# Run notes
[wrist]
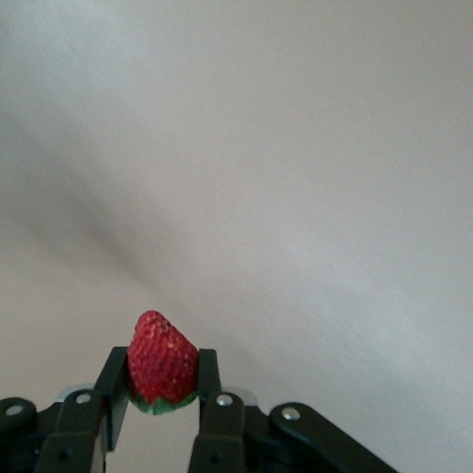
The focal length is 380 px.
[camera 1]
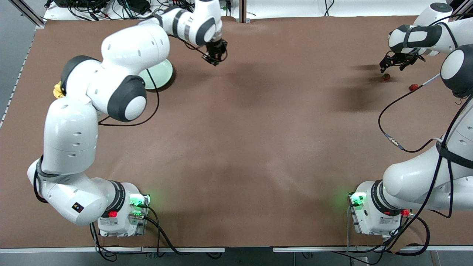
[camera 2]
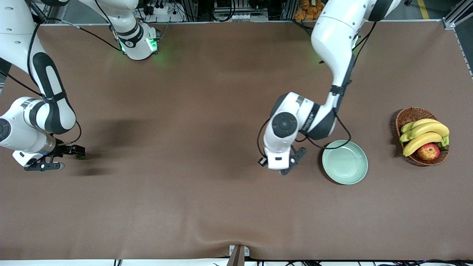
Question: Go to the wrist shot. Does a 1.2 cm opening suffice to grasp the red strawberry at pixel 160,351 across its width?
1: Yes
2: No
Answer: 2

